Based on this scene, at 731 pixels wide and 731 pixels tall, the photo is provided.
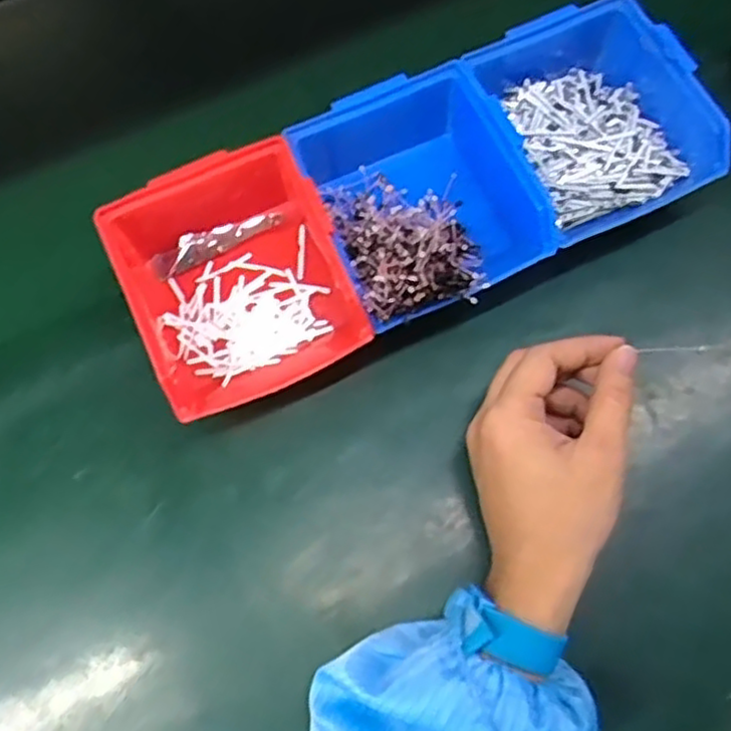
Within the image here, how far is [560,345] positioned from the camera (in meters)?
0.37

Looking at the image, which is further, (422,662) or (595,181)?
(595,181)

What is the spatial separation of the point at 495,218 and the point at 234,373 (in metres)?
0.19

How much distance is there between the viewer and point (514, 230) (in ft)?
1.49

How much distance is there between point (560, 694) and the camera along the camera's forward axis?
13.27 inches

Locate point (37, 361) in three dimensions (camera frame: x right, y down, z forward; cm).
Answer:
(-20.3, -0.2, 45.0)

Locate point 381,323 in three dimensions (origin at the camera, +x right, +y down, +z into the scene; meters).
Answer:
(0.009, -0.023, 0.402)

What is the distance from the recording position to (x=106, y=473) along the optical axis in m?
0.45

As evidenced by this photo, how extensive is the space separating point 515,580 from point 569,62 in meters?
0.34

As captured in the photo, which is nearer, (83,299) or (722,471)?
(722,471)

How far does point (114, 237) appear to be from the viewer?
0.42 m

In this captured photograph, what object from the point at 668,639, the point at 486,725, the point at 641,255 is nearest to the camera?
the point at 486,725

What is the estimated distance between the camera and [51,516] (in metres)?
0.44

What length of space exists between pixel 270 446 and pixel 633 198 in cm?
27.5

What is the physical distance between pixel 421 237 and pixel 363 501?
16.5 cm

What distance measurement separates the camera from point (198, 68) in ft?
3.72

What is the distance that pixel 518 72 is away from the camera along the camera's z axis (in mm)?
471

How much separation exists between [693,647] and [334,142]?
1.168 ft

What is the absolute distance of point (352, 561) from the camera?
44.1 cm

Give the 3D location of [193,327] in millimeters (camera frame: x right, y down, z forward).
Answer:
(-109, -24, 455)

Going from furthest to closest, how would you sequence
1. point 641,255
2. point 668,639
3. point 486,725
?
point 641,255, point 668,639, point 486,725

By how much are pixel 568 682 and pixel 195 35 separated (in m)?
1.05

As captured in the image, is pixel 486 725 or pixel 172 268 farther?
pixel 172 268
